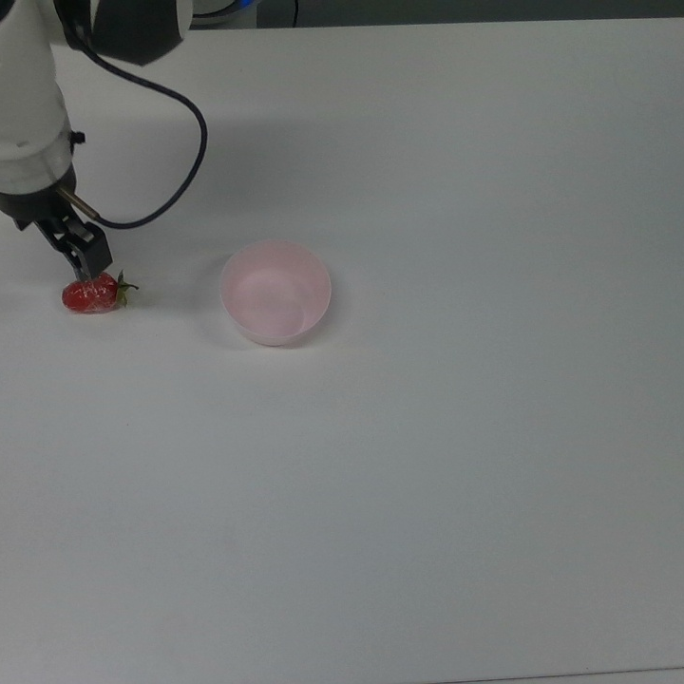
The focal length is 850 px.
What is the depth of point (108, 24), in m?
0.60
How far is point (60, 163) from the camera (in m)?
0.67
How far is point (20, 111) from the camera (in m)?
0.58
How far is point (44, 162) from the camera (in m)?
0.65
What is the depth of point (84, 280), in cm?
82.7
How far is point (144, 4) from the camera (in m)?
0.58
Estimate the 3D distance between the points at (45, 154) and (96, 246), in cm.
12.7
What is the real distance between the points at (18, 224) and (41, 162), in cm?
21.5
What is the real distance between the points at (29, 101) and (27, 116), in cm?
1.3
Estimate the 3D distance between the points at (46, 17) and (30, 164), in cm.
10.6
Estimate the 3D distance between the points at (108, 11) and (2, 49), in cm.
9.3
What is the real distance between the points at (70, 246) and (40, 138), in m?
0.17
